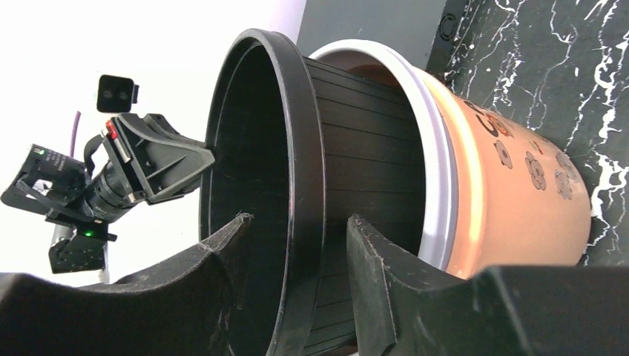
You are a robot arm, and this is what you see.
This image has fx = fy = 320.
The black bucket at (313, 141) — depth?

13.9 cm

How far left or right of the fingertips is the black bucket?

Right: 0.7 cm

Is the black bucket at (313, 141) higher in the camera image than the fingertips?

Yes

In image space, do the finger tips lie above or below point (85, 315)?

Above

